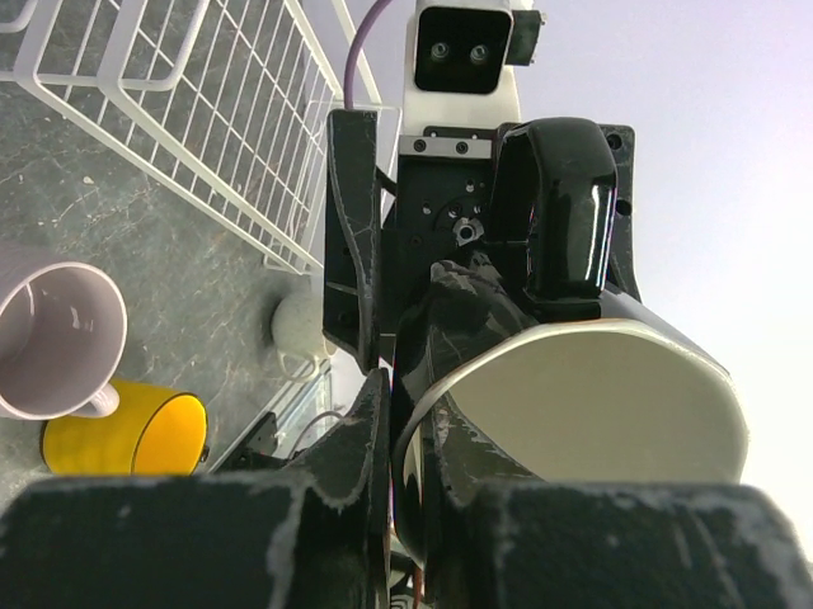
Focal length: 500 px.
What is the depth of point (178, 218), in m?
0.482
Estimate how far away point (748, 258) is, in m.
0.694
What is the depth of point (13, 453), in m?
0.348
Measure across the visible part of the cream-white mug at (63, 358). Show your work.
Physical size ~ 9.1 cm
Edges: (63, 258), (63, 415)
Size in pixels = 415 - 258 = 157 px
